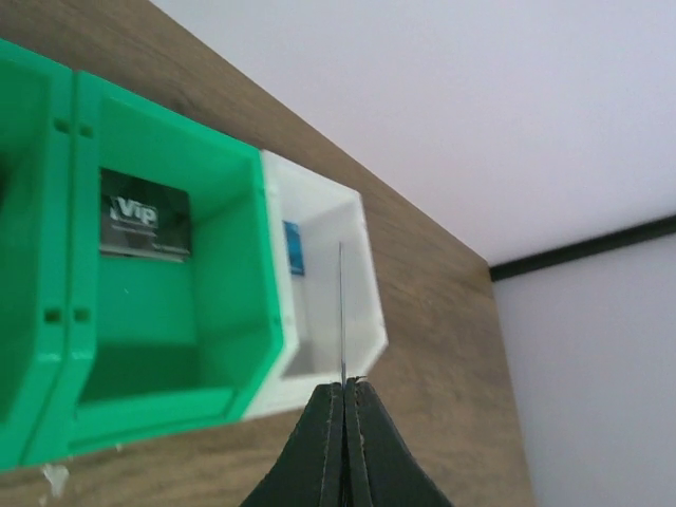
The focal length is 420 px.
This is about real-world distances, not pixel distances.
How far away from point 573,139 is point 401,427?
43.8cm

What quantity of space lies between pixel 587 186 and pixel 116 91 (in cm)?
67.9

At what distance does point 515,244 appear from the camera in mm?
843

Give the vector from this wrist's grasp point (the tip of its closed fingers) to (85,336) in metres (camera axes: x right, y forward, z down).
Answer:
(-0.106, 0.073, -0.002)

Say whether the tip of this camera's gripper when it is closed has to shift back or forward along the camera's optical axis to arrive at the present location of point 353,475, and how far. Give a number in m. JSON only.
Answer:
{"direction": "back", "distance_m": 0.038}

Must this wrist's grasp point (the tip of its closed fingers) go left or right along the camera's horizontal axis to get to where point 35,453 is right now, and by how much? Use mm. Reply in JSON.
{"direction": "left", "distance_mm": 135}

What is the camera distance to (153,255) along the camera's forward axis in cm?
28.0

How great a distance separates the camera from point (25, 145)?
204 mm

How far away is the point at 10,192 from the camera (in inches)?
8.21

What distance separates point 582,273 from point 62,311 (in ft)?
2.967

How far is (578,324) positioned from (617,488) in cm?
28.3

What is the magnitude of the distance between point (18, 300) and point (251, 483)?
20.6cm

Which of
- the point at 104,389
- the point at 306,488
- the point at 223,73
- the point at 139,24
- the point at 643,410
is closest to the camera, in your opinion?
the point at 306,488

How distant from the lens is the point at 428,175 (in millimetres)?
623

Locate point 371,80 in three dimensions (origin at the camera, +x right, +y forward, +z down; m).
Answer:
(0.032, 0.457, -0.195)

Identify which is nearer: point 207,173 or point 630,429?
point 207,173

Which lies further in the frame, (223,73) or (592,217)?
(592,217)

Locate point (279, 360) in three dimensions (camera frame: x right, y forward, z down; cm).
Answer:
(-3.9, 26.0, 6.5)

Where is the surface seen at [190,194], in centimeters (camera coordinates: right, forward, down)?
(-11.6, 31.6, -4.8)

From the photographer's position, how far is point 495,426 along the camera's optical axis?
682 mm

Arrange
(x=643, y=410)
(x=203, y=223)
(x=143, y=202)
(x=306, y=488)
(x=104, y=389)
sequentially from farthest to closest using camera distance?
(x=643, y=410) > (x=203, y=223) > (x=143, y=202) > (x=104, y=389) > (x=306, y=488)

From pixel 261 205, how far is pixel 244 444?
0.176 meters

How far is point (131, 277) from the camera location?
0.272 metres

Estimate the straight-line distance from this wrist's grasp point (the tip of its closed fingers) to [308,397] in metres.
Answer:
0.237

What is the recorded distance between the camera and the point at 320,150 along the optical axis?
0.513 metres

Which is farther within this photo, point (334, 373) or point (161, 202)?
point (334, 373)

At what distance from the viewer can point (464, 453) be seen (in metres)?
0.567
